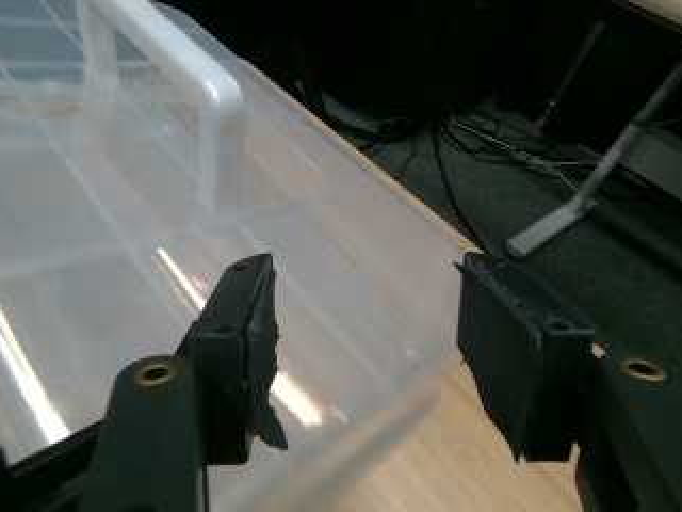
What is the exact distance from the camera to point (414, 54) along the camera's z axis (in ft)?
4.897

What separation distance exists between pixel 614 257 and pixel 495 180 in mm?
473

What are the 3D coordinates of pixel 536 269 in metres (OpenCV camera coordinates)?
(0.604, 0.043, 1.446)

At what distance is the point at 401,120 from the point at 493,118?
1.799 ft

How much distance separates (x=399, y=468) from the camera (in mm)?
320

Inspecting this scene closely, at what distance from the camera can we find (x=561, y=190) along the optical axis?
1.755 meters

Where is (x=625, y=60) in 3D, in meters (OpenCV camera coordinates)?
(1.020, -0.700, 1.676)

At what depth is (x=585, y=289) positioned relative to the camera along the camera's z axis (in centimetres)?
143.3

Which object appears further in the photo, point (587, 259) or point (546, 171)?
point (546, 171)

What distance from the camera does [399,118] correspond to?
1.688 metres

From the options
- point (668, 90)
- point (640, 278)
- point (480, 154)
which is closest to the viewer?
point (668, 90)

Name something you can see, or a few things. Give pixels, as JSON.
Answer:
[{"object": "handle", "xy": [222, 116]}]

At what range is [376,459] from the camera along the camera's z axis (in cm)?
31.9

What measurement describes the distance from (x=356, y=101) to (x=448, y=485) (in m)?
1.613

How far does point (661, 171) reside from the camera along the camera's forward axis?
1412 millimetres

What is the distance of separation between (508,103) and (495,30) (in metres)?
0.489

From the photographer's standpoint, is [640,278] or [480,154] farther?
[480,154]

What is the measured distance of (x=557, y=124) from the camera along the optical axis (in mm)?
1953
